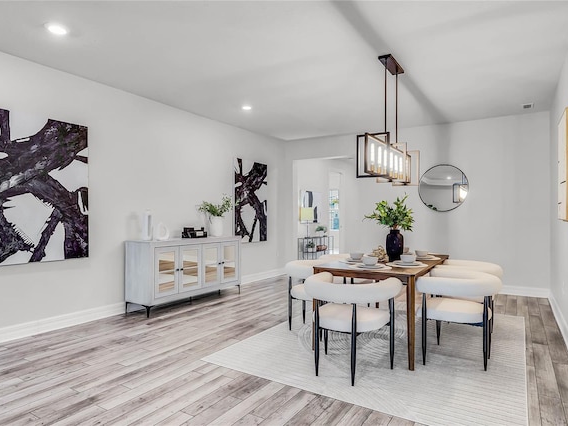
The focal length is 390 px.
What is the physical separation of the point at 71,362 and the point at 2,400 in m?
0.61

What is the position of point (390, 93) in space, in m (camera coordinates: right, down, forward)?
(1.25, -1.40, 4.49)

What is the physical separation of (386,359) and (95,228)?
10.7ft

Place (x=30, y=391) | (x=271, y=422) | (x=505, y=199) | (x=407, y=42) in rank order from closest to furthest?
(x=271, y=422) → (x=30, y=391) → (x=407, y=42) → (x=505, y=199)

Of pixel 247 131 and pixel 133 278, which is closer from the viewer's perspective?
pixel 133 278

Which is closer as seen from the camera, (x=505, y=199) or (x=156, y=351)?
(x=156, y=351)

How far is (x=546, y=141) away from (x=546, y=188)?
2.13 ft

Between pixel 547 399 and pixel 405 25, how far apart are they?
269 centimetres

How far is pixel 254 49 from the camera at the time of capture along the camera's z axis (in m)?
3.32

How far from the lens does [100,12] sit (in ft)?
9.02

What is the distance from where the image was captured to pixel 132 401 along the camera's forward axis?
238 cm

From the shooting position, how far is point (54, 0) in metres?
2.62

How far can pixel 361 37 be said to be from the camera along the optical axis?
3056 millimetres

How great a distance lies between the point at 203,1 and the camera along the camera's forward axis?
261cm

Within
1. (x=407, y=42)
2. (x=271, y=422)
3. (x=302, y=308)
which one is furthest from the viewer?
(x=302, y=308)

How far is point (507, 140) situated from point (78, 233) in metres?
5.69

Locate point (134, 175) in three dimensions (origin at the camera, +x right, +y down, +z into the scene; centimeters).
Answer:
(-178, -45, 463)

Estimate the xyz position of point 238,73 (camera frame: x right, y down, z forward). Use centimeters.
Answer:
(-46, -140, 389)

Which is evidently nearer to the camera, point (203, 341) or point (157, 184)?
point (203, 341)

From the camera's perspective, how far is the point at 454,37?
9.99 ft

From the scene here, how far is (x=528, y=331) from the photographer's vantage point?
3.71 metres

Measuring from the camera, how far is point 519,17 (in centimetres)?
274

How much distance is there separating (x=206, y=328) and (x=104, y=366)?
111 cm
